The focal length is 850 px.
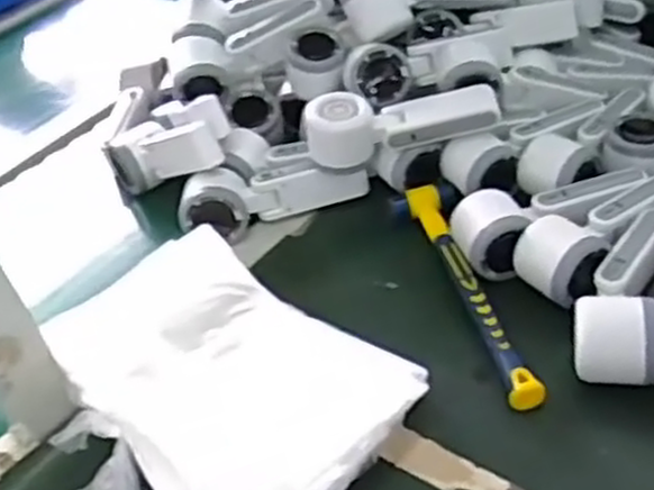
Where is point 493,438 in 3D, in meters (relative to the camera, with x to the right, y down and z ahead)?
(0.112, 0.130, 0.572)

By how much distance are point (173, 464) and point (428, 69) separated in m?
0.45

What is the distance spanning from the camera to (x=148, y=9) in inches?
50.04

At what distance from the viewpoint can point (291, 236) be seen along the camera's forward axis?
0.75m

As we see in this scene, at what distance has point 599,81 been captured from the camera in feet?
2.61

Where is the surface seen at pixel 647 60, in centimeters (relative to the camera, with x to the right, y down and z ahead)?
(30.6, -17.6, 78.2)

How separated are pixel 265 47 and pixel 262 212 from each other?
172 mm

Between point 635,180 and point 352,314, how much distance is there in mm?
250

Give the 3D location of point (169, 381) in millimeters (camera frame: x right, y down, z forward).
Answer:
(-104, 90, 576)

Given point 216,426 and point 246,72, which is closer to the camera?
point 216,426

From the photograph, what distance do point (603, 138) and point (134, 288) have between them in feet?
1.34

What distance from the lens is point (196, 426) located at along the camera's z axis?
54.7 cm

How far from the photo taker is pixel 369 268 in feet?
2.31

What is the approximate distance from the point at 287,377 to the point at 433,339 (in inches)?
4.81

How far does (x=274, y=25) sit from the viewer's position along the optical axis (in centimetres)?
82.3

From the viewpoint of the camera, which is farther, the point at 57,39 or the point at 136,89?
the point at 57,39

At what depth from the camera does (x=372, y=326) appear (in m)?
0.66

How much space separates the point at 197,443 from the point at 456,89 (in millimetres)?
388

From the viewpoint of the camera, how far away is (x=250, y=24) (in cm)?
84.1

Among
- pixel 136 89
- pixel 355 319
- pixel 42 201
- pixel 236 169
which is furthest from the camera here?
pixel 42 201

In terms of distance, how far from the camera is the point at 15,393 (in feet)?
1.91

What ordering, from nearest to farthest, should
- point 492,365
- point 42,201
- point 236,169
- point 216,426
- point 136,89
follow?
point 216,426 < point 492,365 < point 236,169 < point 136,89 < point 42,201

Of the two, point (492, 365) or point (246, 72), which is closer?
point (492, 365)
